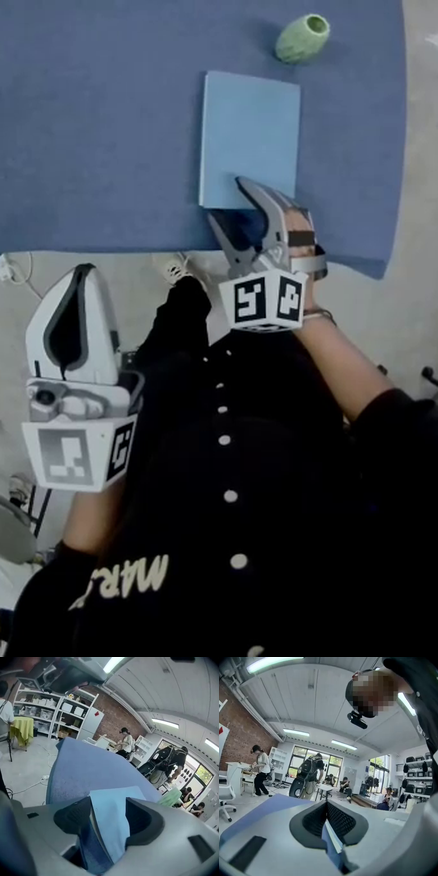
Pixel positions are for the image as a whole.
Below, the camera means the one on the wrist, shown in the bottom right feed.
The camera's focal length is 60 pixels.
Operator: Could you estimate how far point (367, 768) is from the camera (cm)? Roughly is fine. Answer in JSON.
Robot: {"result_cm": 500}
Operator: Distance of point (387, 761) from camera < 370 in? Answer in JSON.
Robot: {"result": true}
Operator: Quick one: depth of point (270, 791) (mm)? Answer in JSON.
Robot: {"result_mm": 1934}
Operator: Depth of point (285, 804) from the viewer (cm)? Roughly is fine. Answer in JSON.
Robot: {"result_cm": 42}
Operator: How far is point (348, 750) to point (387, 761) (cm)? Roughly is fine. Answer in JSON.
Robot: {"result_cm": 492}
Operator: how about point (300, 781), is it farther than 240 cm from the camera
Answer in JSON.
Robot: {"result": false}
